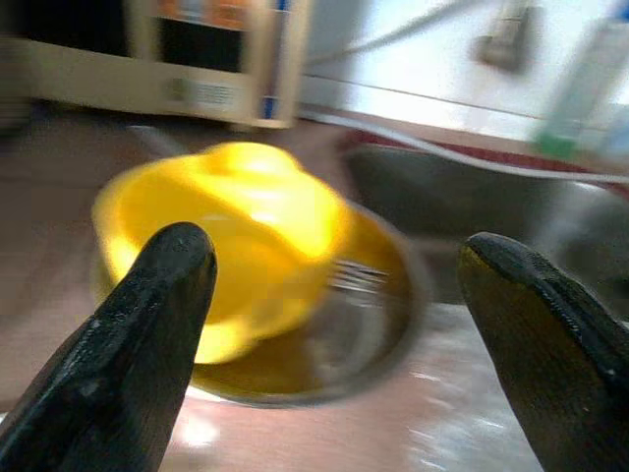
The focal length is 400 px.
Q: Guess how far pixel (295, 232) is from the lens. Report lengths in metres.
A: 0.204 metres
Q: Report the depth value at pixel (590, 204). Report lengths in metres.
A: 0.524 metres
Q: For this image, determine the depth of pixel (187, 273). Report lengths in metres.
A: 0.077 metres
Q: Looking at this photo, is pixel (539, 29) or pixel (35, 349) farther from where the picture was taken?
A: Pixel (539, 29)
